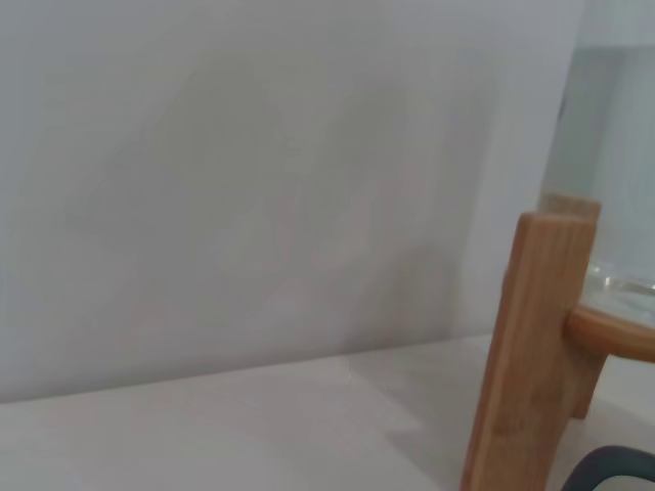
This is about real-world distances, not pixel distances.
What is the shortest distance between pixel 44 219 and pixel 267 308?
15.1 centimetres

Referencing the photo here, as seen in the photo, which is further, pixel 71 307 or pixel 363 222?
pixel 363 222

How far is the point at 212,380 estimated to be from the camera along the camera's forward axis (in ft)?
1.26

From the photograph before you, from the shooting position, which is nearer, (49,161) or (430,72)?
(49,161)

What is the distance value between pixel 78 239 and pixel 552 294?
23.9 cm

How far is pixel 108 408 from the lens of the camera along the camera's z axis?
33.5cm

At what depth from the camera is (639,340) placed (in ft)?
0.86

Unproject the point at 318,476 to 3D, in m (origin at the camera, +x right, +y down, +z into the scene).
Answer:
(-0.001, 0.112, 0.307)

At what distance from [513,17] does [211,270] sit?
276 mm

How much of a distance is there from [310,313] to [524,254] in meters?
0.20

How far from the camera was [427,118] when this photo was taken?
43.5 cm

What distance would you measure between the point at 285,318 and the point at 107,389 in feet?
0.39

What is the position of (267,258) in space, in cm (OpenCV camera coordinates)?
(-3.4, 0.6, 40.1)

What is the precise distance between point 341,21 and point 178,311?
0.654ft

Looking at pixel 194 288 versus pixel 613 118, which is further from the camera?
pixel 194 288

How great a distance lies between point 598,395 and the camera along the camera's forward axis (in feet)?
1.50

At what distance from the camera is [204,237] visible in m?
0.37

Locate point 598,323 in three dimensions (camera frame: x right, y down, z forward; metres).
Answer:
(0.120, 0.033, 0.271)

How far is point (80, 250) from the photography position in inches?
13.23

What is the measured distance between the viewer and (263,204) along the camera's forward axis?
1.268ft

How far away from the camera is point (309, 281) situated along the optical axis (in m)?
0.43

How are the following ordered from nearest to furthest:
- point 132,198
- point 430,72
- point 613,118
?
point 613,118
point 132,198
point 430,72

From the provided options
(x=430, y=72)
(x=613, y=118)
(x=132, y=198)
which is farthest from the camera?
(x=430, y=72)
